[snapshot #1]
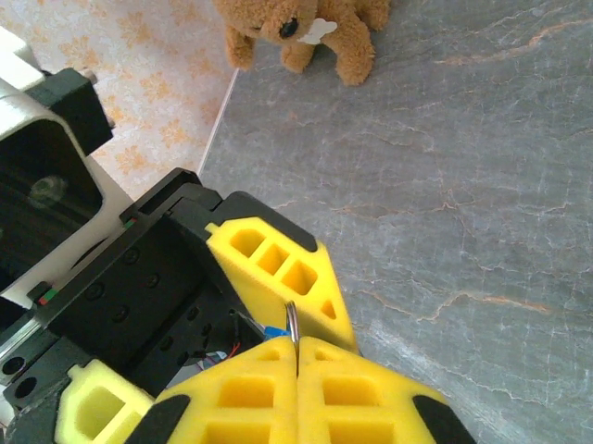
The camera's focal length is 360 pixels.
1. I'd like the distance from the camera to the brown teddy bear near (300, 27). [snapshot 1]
371 mm
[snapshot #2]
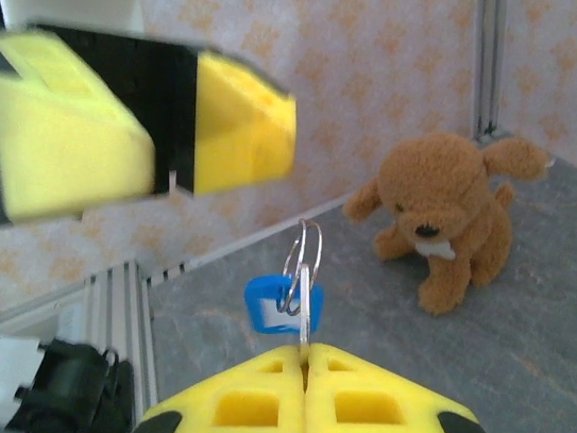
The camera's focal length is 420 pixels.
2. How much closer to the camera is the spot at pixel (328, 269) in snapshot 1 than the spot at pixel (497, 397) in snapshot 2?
293 mm
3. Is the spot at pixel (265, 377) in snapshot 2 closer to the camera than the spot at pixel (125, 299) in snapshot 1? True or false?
true
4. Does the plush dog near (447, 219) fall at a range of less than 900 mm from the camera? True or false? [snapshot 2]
true
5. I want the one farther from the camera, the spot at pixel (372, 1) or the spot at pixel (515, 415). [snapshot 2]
the spot at pixel (372, 1)
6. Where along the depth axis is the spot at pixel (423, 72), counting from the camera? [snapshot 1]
421 mm
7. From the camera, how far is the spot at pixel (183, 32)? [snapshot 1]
640 mm
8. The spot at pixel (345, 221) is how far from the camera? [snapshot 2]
684 mm
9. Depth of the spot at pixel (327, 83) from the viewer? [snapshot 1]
513 mm
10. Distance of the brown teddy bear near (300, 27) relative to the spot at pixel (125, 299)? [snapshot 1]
336 mm
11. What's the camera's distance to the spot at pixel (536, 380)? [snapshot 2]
421 mm
